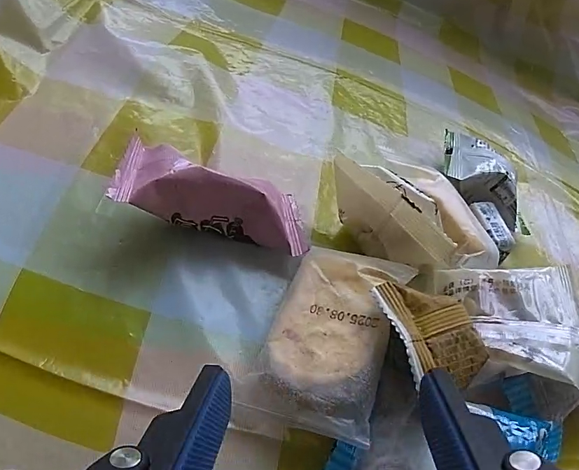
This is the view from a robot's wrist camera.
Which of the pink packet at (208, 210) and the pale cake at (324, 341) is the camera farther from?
the pink packet
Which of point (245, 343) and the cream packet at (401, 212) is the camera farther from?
the cream packet at (401, 212)
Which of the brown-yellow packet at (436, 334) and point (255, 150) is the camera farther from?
point (255, 150)
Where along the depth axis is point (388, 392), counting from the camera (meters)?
0.131 m
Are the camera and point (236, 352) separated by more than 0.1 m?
yes
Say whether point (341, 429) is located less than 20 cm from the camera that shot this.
yes
